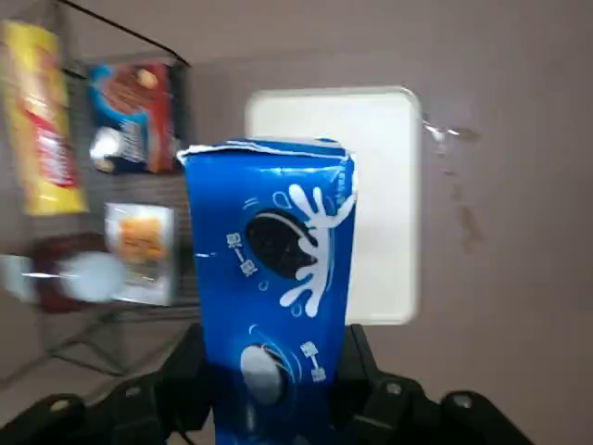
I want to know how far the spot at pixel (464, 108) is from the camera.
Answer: 0.550 m
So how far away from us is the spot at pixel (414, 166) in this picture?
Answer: 0.564 m
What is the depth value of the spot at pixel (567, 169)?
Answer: 0.554 m
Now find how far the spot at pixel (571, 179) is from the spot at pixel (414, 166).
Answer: 0.245 m
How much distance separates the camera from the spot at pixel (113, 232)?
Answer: 0.553 m
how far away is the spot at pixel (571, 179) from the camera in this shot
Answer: 0.556 m
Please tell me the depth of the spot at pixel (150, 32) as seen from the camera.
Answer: 0.558 m
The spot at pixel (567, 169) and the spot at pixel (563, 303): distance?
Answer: 0.218 m
